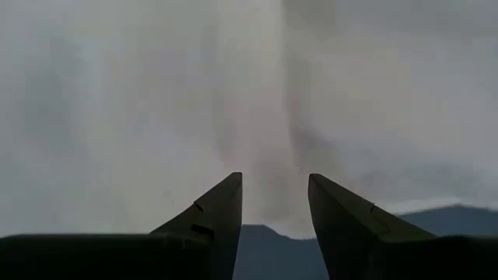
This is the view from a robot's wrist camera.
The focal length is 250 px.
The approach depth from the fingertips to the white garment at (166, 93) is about 0.048 metres.
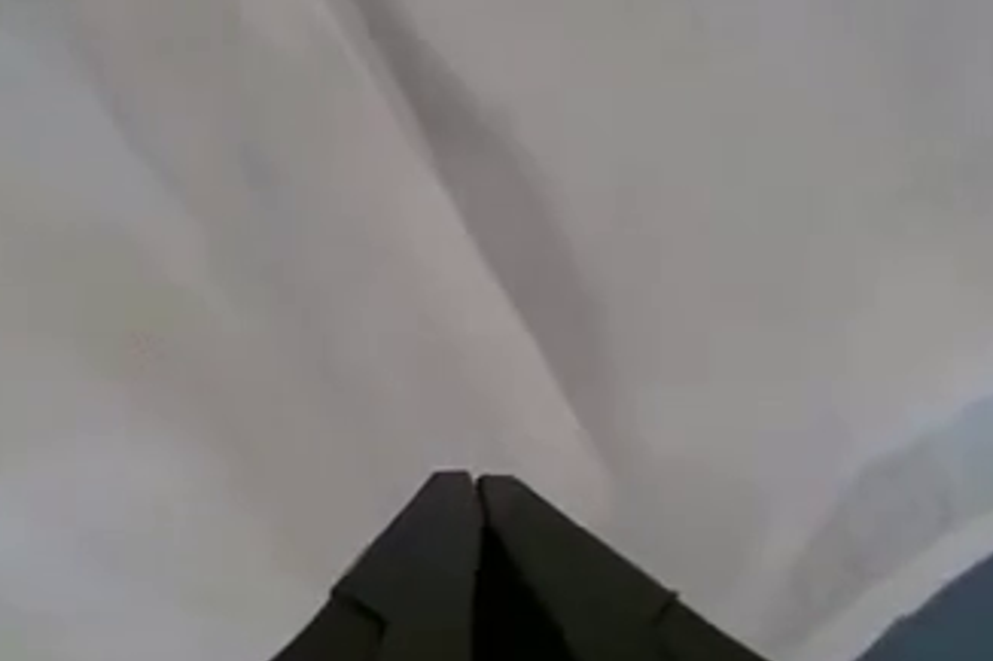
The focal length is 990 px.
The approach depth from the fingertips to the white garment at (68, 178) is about 0.053 metres.
